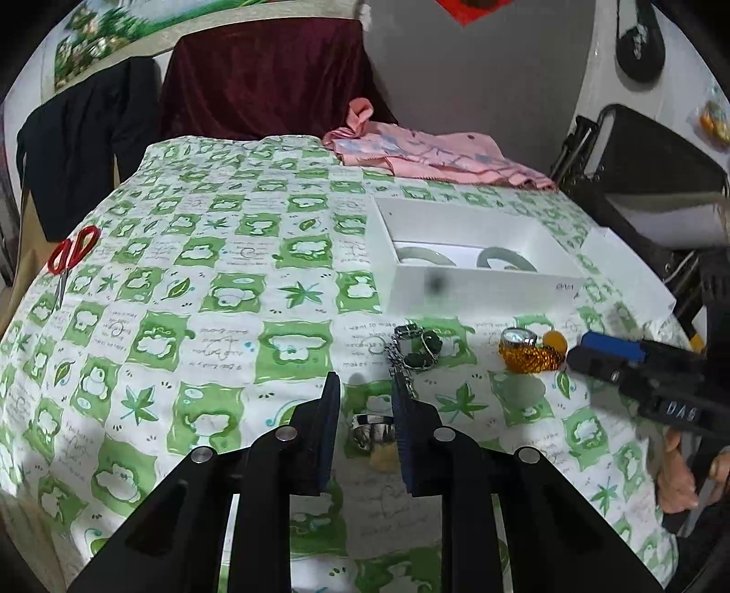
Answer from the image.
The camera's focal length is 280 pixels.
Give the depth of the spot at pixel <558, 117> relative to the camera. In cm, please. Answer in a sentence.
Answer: Seen from the camera, the spot at pixel <558, 117> lies at a depth of 60.8 centimetres.
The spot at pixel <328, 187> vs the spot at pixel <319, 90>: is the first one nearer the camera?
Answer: Yes.
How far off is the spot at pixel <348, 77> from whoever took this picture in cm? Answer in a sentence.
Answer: The depth of the spot at pixel <348, 77> is 40.5 centimetres.
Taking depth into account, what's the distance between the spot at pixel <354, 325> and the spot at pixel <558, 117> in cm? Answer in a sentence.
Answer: As the crow flies, the spot at pixel <354, 325> to the spot at pixel <558, 117> is 102.6 centimetres.
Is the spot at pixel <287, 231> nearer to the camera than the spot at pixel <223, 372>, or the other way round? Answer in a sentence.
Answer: Of the spot at pixel <223, 372> and the spot at pixel <287, 231>, nearest the camera position is the spot at pixel <223, 372>.
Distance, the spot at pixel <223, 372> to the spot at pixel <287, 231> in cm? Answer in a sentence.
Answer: The spot at pixel <287, 231> lies at a distance from the spot at pixel <223, 372> of about 14.8 centimetres.
